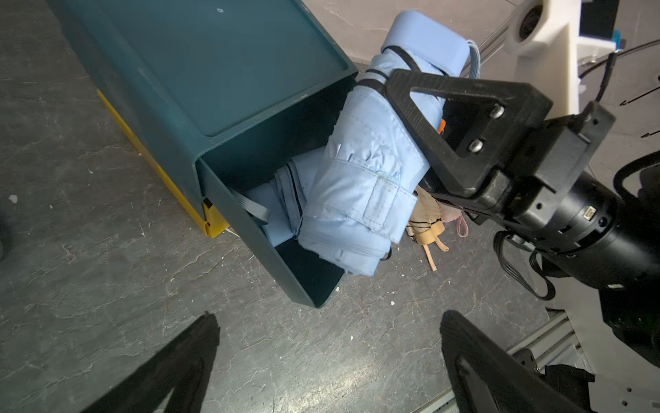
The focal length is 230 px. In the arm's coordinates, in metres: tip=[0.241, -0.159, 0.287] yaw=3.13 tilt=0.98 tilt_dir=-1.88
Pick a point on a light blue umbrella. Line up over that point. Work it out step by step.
Light blue umbrella: at (356, 186)
Spot straight below the gripper: (250, 320)
Gap right in the image ≈ 0.017 m
Gap up in the image ≈ 0.066 m
Image right, in the arm's axes = (cos(yaw), sin(yaw)) = (cos(3.13), sin(3.13)) = (-1.000, 0.012)
Image up, in the arm's axes = (-sin(yaw), cos(yaw)) = (-0.012, -1.000)
Move = gap right × image right + gap up × image up = 0.017 × (-1.000, 0.012) + 0.066 × (-0.012, -1.000) = (-0.018, -0.066) m
New position = tip + move = (0.241, -0.159) + (-0.018, -0.066) = (0.223, -0.225) m
Distance to move = √((-0.018)² + (-0.066)²) = 0.068 m
Lined up before the move (within 0.02 m)? 0.068 ≥ 0.02, so no
